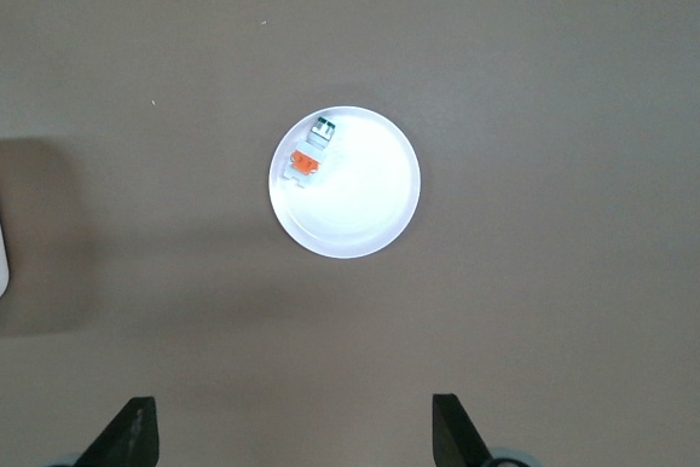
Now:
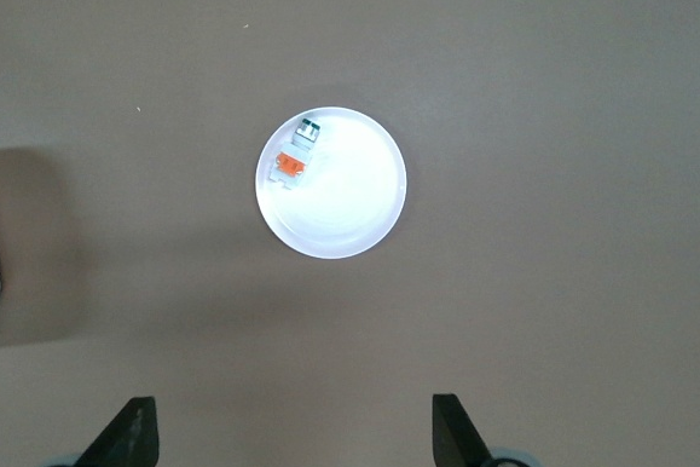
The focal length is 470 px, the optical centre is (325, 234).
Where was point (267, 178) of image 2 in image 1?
[281, 175]
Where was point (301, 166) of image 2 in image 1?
[315, 164]
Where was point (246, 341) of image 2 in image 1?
[253, 338]
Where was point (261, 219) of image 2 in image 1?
[274, 217]
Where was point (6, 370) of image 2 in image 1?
[12, 361]
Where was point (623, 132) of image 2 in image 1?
[637, 140]
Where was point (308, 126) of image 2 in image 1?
[324, 124]
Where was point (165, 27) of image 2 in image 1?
[182, 20]
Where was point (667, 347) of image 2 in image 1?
[675, 356]
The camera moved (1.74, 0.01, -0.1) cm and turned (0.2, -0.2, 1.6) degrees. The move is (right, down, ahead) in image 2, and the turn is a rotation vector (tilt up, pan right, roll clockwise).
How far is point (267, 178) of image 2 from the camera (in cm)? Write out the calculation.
Same point in image 1: (281, 175)
Lens distortion: small
With the camera's turn undone = (281, 175) rotated by (-0.2, 0.2, -1.6) degrees = (281, 178)
Parallax in x = 281 - 267 = 14 px
Pixels from centre = 281 - 325 = -44 px
Depth = (focal length * move right - pixels from centre * move ahead) / parallax = (470 * 1.74 - (-44) * (-0.1)) / 14 = (817.8 - 4.4) / 14 = 813.4 / 14 = 58.1 cm
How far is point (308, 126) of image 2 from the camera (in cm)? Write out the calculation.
Same point in image 1: (324, 124)
Lens distortion: small
With the camera's turn undone = (324, 124) rotated by (-0.2, 0.2, -1.6) degrees = (323, 126)
Parallax in x = 323 - 308 = 15 px
Pixels from centre = 323 - 325 = -2 px
Depth = (focal length * move right - pixels from centre * move ahead) / parallax = (470 * 1.74 - (-2) * (-0.1)) / 15 = (817.8 - 0.2) / 15 = 817.6 / 15 = 54.5 cm
